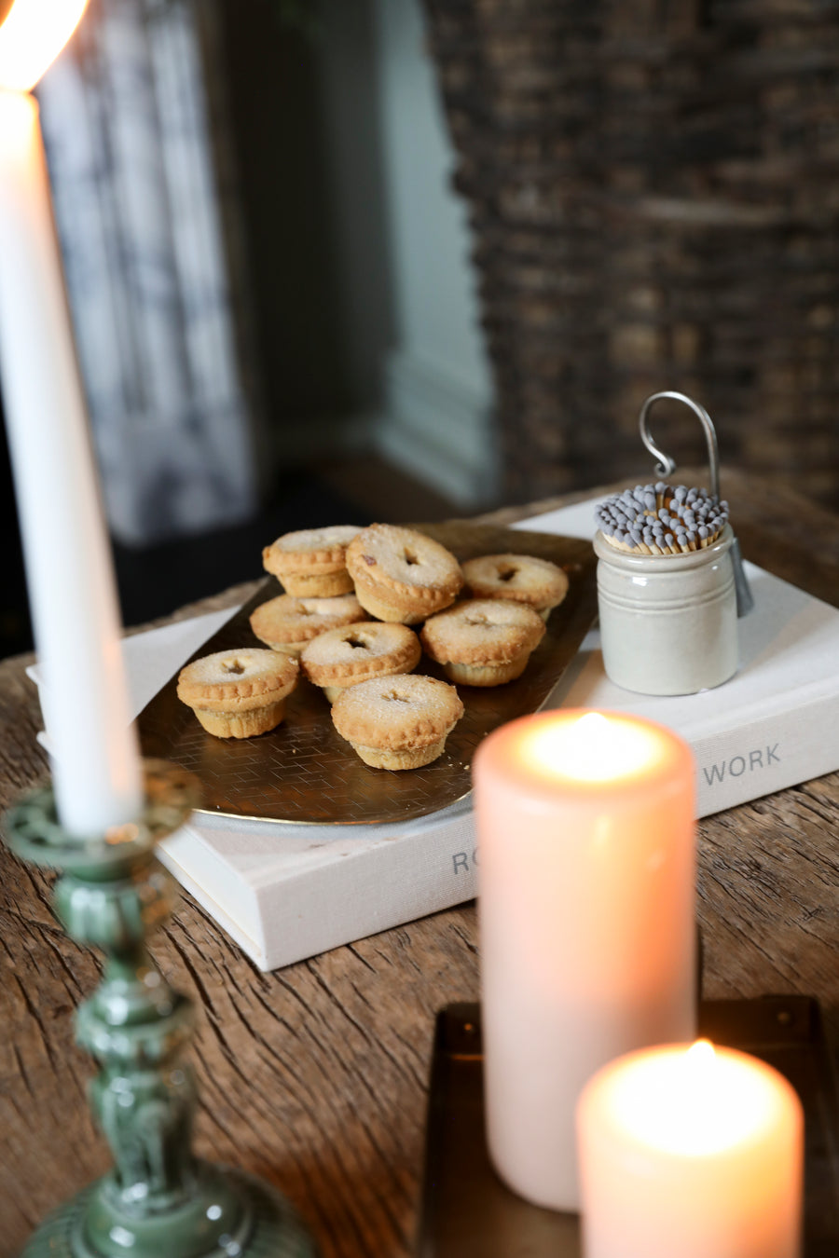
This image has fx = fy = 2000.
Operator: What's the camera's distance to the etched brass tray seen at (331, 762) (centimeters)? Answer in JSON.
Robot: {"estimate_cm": 90.7}
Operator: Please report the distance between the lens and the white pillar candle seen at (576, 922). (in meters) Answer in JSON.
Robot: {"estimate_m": 0.665}
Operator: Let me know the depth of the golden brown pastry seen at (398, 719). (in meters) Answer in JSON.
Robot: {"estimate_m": 0.877}
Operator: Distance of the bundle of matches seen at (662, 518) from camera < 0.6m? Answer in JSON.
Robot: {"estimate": false}
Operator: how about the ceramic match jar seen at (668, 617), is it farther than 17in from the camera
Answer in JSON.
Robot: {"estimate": true}
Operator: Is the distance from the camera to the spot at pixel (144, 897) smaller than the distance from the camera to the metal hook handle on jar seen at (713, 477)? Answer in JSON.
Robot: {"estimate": true}
